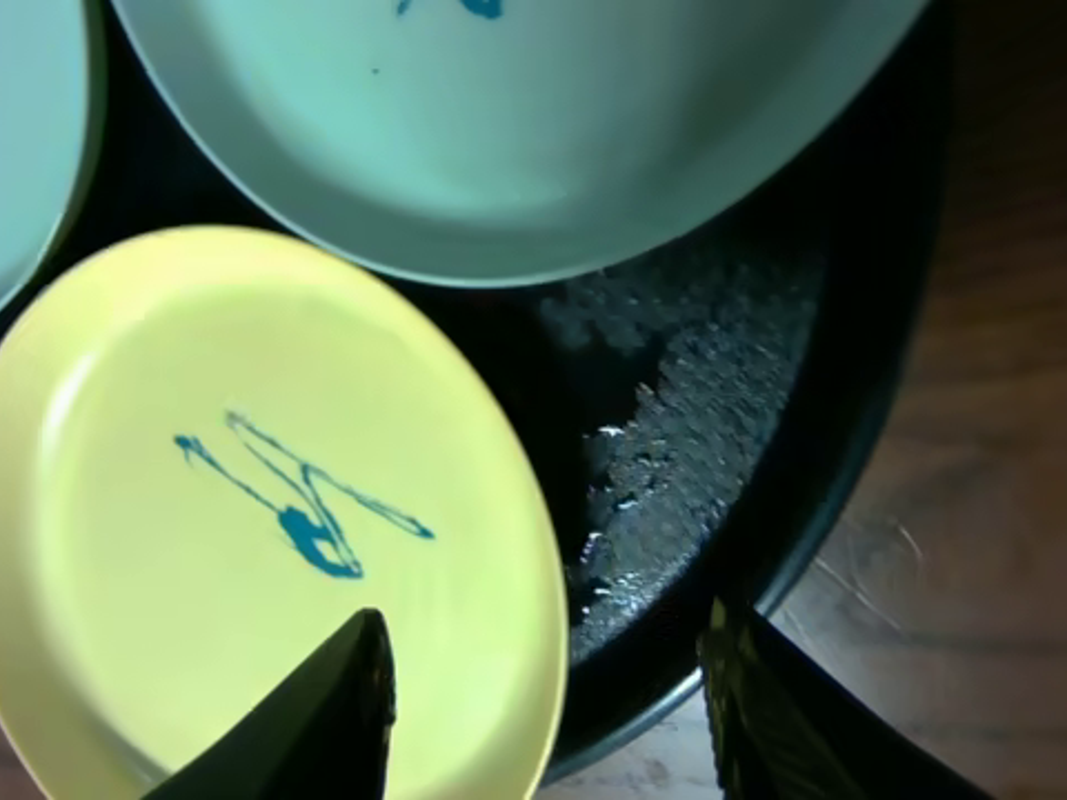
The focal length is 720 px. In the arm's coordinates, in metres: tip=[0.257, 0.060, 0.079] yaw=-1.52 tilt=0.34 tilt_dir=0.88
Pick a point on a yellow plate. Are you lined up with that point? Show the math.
Yellow plate: at (247, 470)
Where the gripper would land: (620, 471)
Gap right in the image: about -0.098 m
Gap up in the image: about -0.005 m
Image right, in the arm's axes = (cos(yaw), sin(yaw)) = (cos(-1.52), sin(-1.52)) = (0.051, -0.999)
Image up, in the arm's axes = (-sin(yaw), cos(yaw)) = (0.999, 0.051)
Move = gap right * image right + gap up * image up = -0.098 * (0.051, -0.999) + (-0.005) * (0.999, 0.051) = (-0.010, 0.098) m
New position = tip + move = (0.257, 0.060) + (-0.010, 0.098) = (0.247, 0.158) m
Length of the move = sqrt((-0.010)^2 + 0.098^2) = 0.099 m
Lined up (within 0.02 m)? 0.099 >= 0.02, so no
